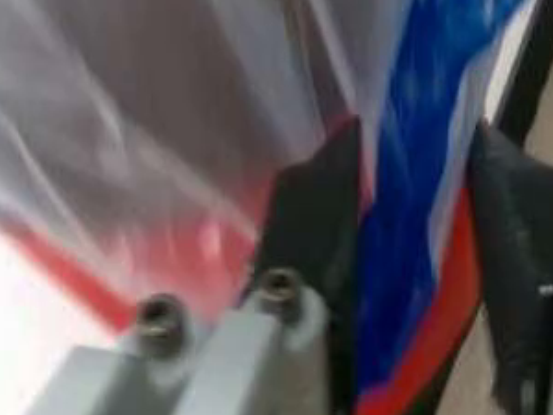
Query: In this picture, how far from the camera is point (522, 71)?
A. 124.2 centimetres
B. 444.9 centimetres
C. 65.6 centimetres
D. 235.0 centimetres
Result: C.
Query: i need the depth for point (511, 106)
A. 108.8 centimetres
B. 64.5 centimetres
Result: B.
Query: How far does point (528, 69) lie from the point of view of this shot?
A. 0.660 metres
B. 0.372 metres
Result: A.
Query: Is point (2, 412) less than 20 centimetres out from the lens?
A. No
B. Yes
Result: A.
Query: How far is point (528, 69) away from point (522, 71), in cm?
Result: 1.0 centimetres.
